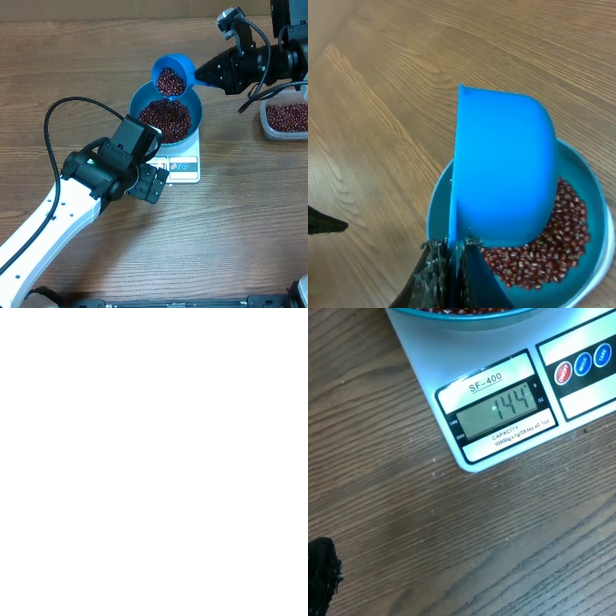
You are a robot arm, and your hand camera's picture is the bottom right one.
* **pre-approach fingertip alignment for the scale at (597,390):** Right 7.6cm / up 1.6cm
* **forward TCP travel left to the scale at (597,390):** 13.2cm
